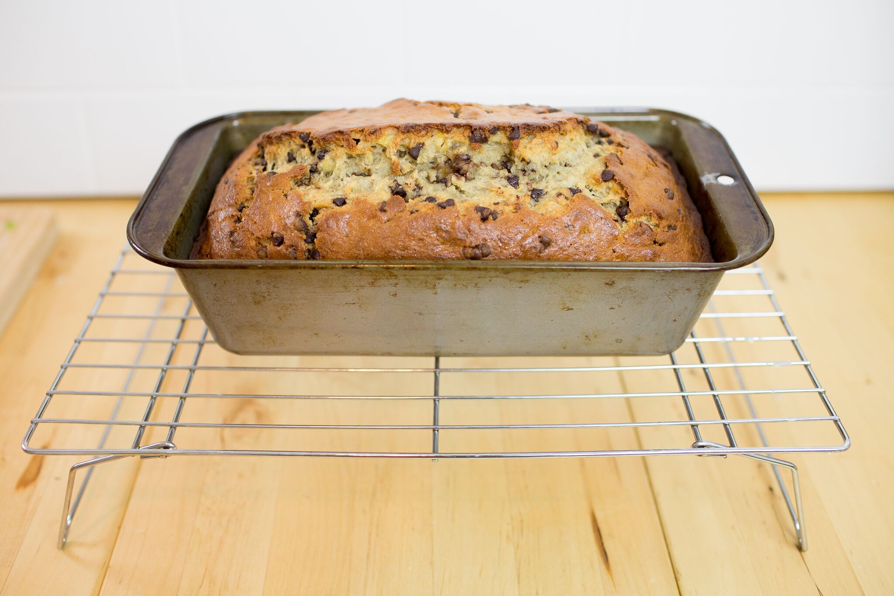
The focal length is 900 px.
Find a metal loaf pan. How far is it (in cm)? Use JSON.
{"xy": [449, 287], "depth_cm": 36.9}
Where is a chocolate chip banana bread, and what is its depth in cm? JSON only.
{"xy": [453, 188], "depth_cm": 39.9}
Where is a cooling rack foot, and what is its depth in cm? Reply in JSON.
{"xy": [89, 465], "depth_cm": 39.2}
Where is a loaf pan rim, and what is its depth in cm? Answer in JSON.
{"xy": [449, 263], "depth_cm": 35.6}
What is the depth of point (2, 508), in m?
0.421
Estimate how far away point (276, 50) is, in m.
0.568
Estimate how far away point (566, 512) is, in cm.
42.6
